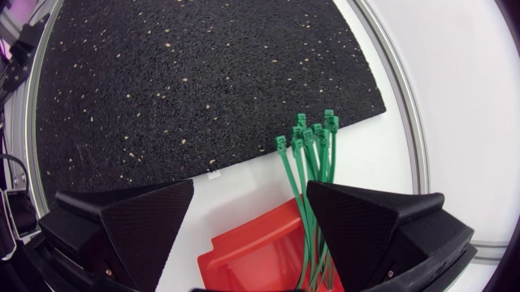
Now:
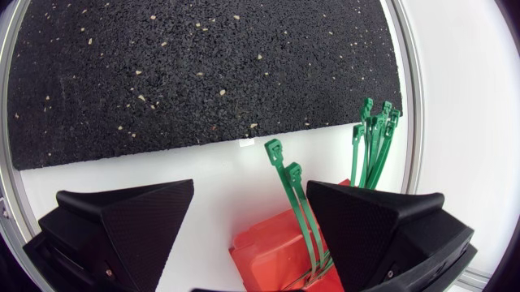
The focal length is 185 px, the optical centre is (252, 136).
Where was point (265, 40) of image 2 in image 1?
[210, 91]
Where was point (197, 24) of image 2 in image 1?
[158, 94]
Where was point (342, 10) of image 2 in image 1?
[286, 33]
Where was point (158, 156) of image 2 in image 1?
hidden
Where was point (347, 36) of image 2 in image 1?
[295, 57]
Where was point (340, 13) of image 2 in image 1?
[283, 37]
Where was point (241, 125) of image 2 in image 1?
[202, 163]
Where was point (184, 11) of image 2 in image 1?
[147, 86]
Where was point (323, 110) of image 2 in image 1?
[278, 134]
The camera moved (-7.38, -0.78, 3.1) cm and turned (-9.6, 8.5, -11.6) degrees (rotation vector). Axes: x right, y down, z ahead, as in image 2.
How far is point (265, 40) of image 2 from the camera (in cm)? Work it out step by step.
In image 1: (210, 91)
Lens distortion: too large to triangulate
Estimated depth ≈ 15.2 cm
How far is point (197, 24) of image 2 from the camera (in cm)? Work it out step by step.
In image 1: (158, 94)
Lens distortion: too large to triangulate
Estimated depth ≈ 12.8 cm
